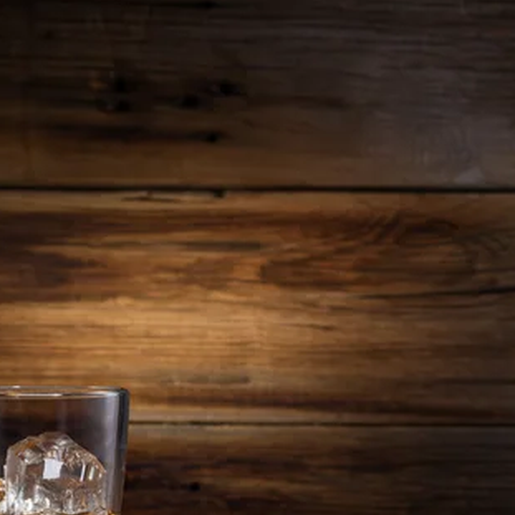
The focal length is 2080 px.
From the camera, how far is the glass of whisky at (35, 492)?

Approximately 92.7 cm

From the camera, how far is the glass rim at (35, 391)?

Approximately 94.2 cm

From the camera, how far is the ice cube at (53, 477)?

Approximately 92.5 cm

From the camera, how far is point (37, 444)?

Approximately 92.2 cm

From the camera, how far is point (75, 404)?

Approximately 92.9 cm

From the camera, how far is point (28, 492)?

Approximately 92.8 cm

